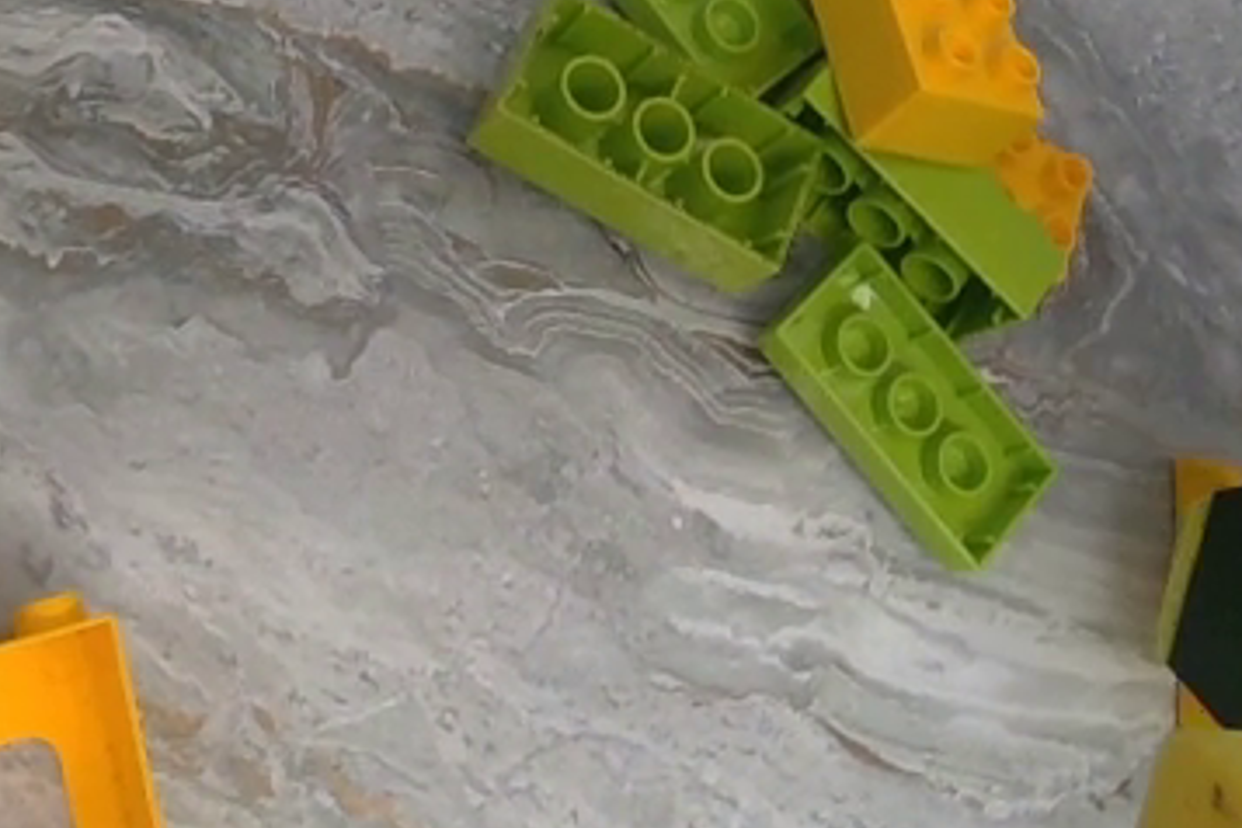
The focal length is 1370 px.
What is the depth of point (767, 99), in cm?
29.0
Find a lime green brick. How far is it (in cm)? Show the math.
Pixel: (861, 353)
Edges: (812, 292), (1012, 533)
Apparent span = sqrt((1012 - 812)^2 + (533 - 292)^2) = 313 px
True span: about 6.3 cm
Depth = focal length * true span / apparent span = 1370 * 6.3 / 313 = 27.6 cm
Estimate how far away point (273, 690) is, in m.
0.237
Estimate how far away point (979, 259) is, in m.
0.269
